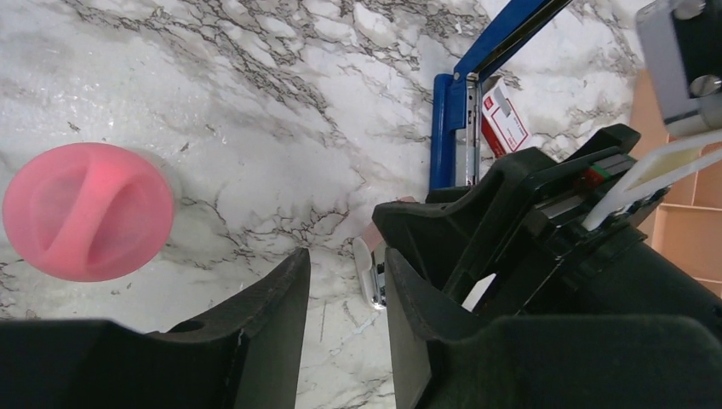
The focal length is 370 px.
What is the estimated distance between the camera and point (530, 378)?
0.032m

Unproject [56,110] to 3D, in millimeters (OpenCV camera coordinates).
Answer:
(-165, -53, 195)

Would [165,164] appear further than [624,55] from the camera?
No

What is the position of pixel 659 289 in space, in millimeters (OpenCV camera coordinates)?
(99, 27, 123)

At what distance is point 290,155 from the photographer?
25.8cm

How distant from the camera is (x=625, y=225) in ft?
0.456

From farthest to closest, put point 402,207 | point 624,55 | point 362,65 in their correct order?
1. point 624,55
2. point 362,65
3. point 402,207

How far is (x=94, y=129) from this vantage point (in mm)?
204

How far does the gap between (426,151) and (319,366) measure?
7.61 inches

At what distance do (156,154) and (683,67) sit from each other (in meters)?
0.243

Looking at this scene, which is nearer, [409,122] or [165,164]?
[165,164]

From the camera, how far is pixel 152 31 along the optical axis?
0.696ft

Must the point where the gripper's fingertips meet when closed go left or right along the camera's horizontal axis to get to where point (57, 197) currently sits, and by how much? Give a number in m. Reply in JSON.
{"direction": "left", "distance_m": 0.077}

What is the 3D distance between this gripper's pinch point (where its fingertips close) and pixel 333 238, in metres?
0.131

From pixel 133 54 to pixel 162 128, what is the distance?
4.3 centimetres

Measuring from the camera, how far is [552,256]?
4.74 inches

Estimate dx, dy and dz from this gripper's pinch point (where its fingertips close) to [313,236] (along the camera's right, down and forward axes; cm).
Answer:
(-3.0, 0.1, 12.2)

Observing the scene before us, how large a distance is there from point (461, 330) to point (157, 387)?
5.2 cm

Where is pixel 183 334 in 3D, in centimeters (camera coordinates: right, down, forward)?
(-3.3, 2.3, 6.7)

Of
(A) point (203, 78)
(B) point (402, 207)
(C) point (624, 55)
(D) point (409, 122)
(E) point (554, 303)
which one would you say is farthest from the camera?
(C) point (624, 55)

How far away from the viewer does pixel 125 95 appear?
20.9 cm

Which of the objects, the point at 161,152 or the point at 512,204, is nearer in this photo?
the point at 512,204

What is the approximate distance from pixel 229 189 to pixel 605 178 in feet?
0.677

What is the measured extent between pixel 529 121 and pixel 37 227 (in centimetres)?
38.0

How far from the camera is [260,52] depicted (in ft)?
0.792

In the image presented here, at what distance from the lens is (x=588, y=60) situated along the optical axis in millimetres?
402

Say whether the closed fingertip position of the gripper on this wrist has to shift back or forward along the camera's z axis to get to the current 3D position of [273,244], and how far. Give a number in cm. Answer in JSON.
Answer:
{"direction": "forward", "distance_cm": 10.9}
